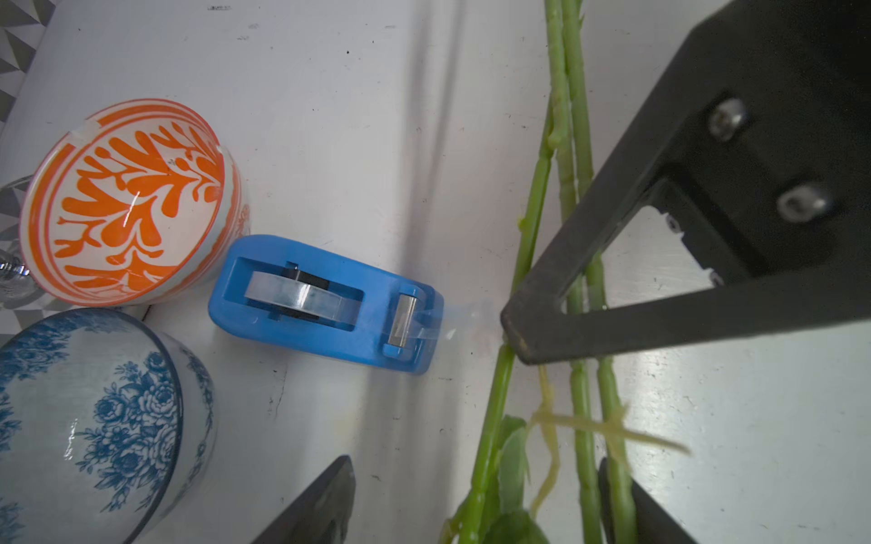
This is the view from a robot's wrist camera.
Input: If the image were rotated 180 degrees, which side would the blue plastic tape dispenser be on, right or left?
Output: right
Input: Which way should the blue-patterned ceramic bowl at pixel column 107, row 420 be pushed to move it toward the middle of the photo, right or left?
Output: right
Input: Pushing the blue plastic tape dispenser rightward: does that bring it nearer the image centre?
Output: yes
